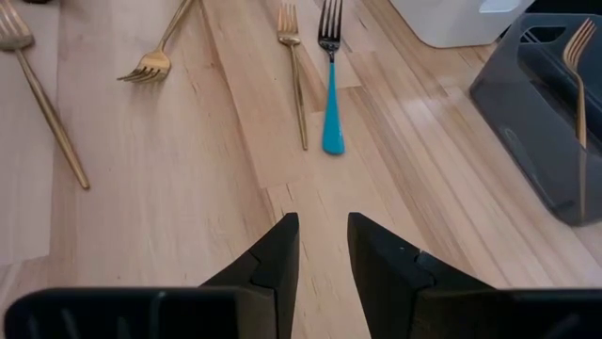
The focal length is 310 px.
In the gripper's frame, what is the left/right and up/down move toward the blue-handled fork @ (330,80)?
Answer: Right: 2.0 cm and up: 3.3 cm.
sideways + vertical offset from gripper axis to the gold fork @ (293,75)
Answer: Left: 1.7 cm and up: 3.7 cm.
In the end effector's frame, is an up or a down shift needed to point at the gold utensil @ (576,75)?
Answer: Up.
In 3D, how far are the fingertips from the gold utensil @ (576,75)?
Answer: 35.7 cm.
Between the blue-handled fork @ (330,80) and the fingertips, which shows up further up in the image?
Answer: The blue-handled fork @ (330,80).
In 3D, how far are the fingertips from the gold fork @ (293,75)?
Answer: 22.8 cm.
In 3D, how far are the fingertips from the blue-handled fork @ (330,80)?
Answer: 22.8 cm.
